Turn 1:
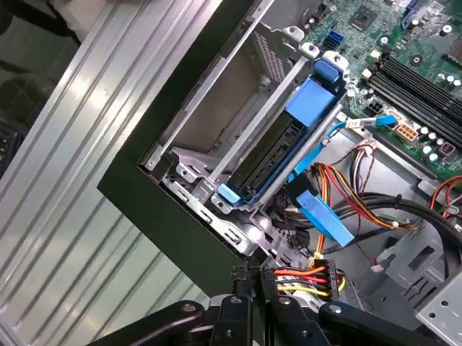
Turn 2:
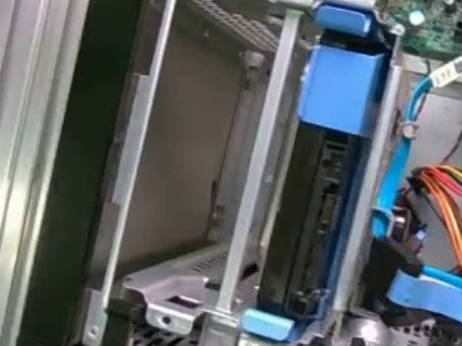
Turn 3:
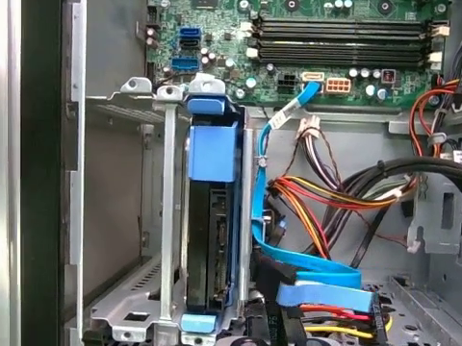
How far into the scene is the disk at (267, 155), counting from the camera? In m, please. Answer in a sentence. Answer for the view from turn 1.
Measured from the camera, the disk at (267, 155) is 0.200 metres away.
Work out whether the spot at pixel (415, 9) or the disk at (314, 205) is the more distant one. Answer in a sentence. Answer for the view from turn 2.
Between the spot at pixel (415, 9) and the disk at (314, 205), the object deeper in the scene is the spot at pixel (415, 9).
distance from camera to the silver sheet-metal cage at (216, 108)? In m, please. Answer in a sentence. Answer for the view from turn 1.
Judging by eye, the silver sheet-metal cage at (216, 108) is 0.289 metres from the camera.
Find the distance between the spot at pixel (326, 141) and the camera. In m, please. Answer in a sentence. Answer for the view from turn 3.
From the lens, the spot at pixel (326, 141) is about 0.319 metres away.
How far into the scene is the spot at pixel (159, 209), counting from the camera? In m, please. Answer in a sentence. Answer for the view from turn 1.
In camera coordinates, the spot at pixel (159, 209) has a depth of 0.201 metres.
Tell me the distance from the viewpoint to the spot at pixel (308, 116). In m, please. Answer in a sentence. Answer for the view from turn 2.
The spot at pixel (308, 116) is at a depth of 0.193 metres.
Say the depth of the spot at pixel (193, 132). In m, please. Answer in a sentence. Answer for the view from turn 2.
From the lens, the spot at pixel (193, 132) is about 0.303 metres away.
